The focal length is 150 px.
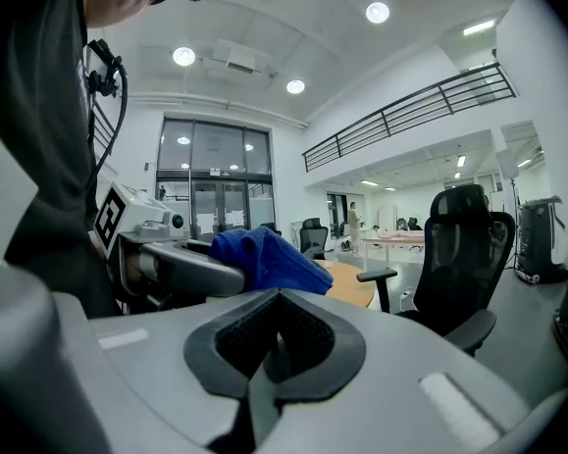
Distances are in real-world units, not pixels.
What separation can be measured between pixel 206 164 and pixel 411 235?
195.84 inches

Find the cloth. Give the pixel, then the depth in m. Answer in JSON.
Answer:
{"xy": [266, 259], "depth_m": 0.124}

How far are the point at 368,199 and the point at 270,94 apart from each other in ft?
21.193

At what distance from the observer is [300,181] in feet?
17.036

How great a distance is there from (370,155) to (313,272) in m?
4.086

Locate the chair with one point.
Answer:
[462, 254]

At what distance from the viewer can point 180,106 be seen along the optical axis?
295.7 cm

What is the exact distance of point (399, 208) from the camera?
5.892 metres

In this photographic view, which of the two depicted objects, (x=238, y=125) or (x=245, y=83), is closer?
(x=245, y=83)

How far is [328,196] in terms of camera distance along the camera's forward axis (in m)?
6.244

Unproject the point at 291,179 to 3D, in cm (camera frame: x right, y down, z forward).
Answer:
(27.8, -163.9, 498.6)

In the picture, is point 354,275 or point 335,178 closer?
point 354,275

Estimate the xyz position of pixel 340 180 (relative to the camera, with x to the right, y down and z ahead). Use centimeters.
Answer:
(199.8, -159.4, 484.7)

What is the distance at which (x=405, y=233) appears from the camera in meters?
1.964

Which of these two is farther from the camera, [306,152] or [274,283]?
[306,152]

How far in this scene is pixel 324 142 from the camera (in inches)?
167.70

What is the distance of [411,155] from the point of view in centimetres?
252.9

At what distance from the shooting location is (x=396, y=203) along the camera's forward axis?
19.590 ft

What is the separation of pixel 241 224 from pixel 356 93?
16.879 ft
